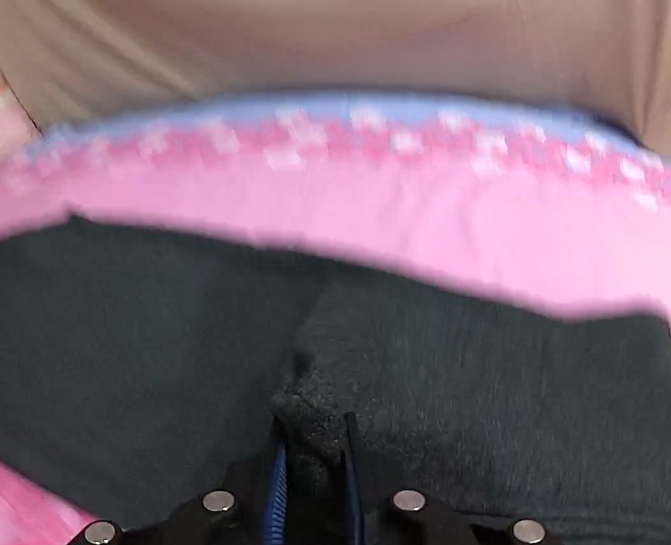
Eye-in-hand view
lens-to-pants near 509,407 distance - 15.1 cm.
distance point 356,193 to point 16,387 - 27.8 cm.
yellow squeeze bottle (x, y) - Yellow squeeze bottle not found.
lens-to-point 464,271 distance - 23.5 cm.
